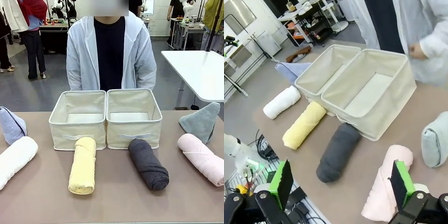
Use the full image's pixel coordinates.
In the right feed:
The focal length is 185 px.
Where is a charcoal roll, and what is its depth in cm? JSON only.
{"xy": [337, 152], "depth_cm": 57.9}
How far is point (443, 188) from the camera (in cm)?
41.1
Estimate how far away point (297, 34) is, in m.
3.35
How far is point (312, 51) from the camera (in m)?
3.24
